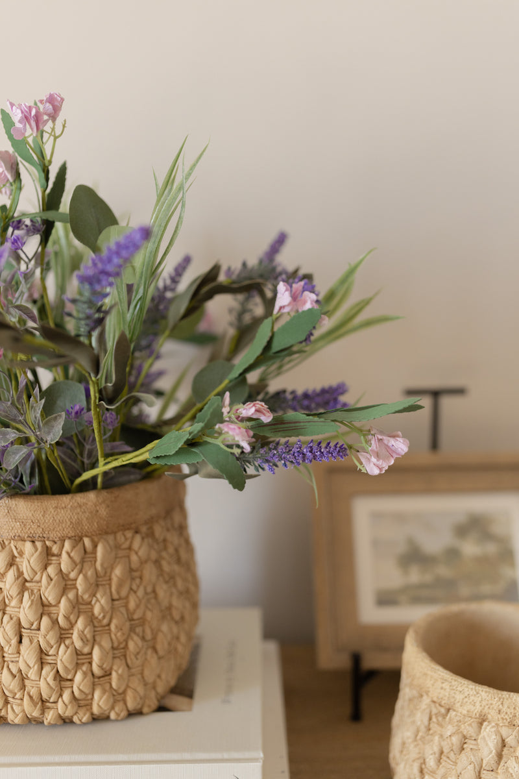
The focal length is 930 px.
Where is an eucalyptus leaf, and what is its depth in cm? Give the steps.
Location: (118, 369)
Opposite edges: (110, 402), (125, 333)
Size in the image = √((125 − 110)² + (402 − 333)²) = 71 px
Real size ≈ 4.1 cm
Depth = focal length × real size ÷ size in the image = 930 × 4.1 ÷ 71 = 53.7 cm
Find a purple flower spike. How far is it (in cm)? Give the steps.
Location: (104, 278)
Opposite edges: (77, 332), (137, 227)
Size in the image = √((137 − 77)² + (332 − 227)²) = 121 px
Real size ≈ 6.0 cm
Depth = focal length × real size ÷ size in the image = 930 × 6.0 ÷ 121 = 46.1 cm
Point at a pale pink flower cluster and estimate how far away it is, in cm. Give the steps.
Location: (239, 417)
Opposite edges: (223, 443), (260, 400)
Size in the image = √((260 − 223)² + (443 − 400)²) = 57 px
Real size ≈ 3.0 cm
Depth = focal length × real size ÷ size in the image = 930 × 3.0 ÷ 57 = 48.9 cm
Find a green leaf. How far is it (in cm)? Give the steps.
Location: (370, 410)
Opposite edges: (316, 415), (422, 406)
Size in the image = √((422 − 316)² + (415 − 406)²) = 106 px
Real size ≈ 5.8 cm
Depth = focal length × real size ÷ size in the image = 930 × 5.8 ÷ 106 = 50.9 cm
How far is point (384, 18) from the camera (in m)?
0.743
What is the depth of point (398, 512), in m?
0.762
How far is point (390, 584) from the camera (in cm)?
74.9
